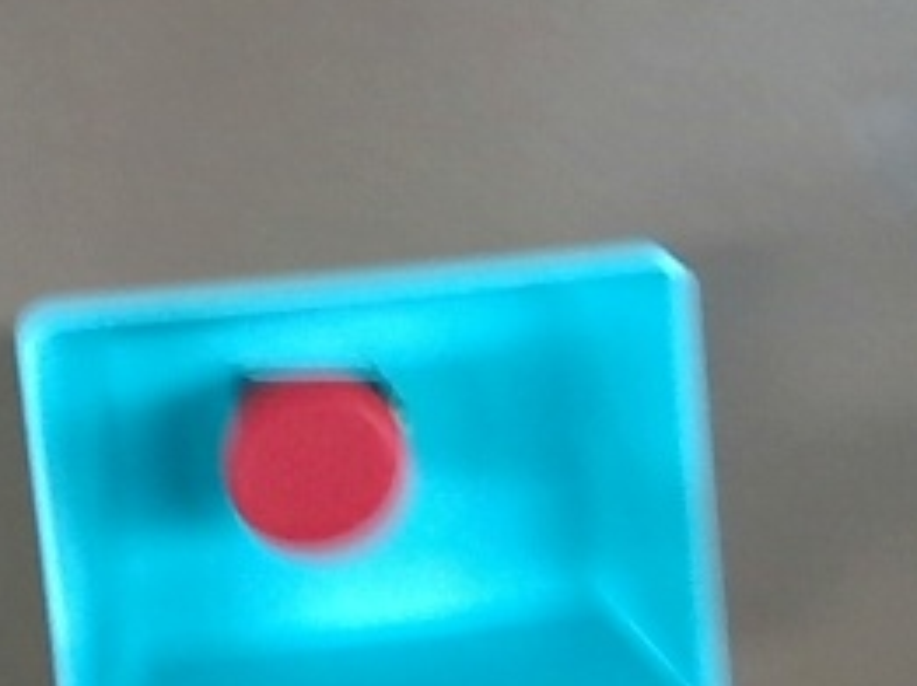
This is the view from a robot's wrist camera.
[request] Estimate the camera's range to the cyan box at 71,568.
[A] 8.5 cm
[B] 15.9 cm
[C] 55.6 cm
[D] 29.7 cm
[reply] D
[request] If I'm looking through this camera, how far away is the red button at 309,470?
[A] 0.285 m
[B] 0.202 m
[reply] A
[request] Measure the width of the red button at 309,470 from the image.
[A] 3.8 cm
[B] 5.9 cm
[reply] A
